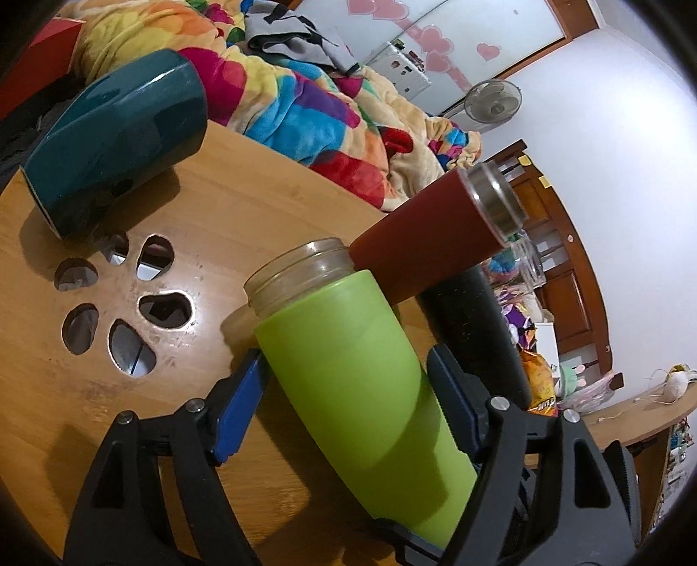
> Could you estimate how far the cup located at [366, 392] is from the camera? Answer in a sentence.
The cup located at [366, 392] is at a depth of 9.6 cm.
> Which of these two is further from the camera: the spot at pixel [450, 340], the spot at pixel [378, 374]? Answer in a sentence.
Between the spot at pixel [450, 340] and the spot at pixel [378, 374], the one lying at greater depth is the spot at pixel [450, 340].
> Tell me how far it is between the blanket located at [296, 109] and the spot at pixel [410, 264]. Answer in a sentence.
The distance separating the blanket located at [296, 109] and the spot at pixel [410, 264] is roughly 32.6 cm.
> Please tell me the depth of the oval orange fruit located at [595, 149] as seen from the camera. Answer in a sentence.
I can't spot any oval orange fruit.
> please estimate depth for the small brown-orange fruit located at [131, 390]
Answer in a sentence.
I can't see the small brown-orange fruit here.
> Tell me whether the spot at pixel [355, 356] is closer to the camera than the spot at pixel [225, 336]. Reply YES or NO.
YES
